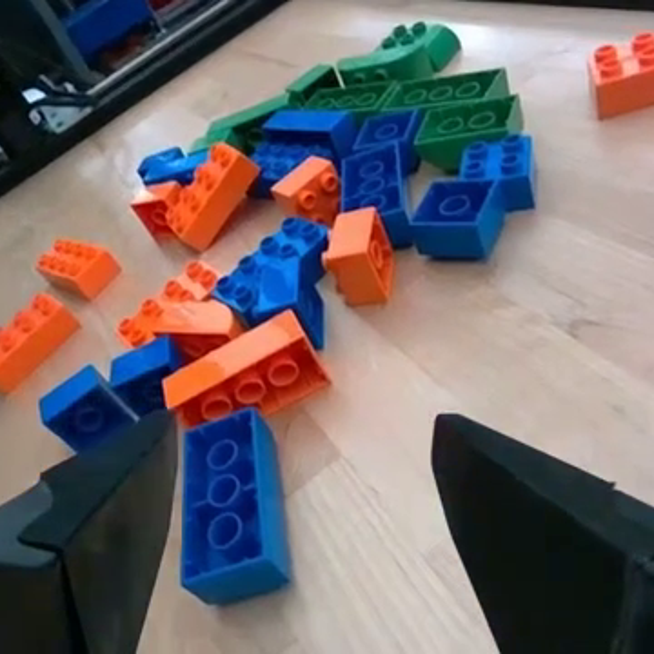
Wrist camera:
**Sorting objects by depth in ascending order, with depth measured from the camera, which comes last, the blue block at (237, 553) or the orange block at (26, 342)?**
the orange block

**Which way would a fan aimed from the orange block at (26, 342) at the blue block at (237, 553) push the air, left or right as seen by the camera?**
right

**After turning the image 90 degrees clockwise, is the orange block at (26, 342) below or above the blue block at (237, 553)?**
above

